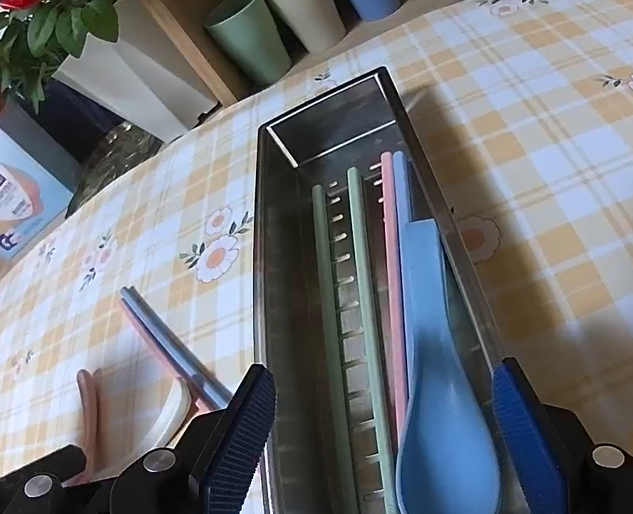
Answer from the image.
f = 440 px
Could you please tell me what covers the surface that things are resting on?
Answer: It is covered by a yellow and white checked cloth with a flower pattern.
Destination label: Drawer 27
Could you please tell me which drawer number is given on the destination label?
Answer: Drawer 27
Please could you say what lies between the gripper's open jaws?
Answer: Part of the metal tray and its contents
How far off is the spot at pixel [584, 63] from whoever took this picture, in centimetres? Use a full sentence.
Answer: The spot at pixel [584, 63] is at a depth of 24.2 centimetres.
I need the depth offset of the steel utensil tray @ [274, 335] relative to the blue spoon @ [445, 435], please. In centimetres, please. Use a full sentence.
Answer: The depth of the steel utensil tray @ [274, 335] minus the depth of the blue spoon @ [445, 435] comes out to 4.9 centimetres.
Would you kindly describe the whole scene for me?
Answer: A metal tray with slots in its base sits on a checked, floral tablecloth, holding green, pink and blue sticks and a blue spoon. More sticks and curved utensils lie to its left. Behind them are a light blue box, some green leaves and a few cups on a wooden shelf.
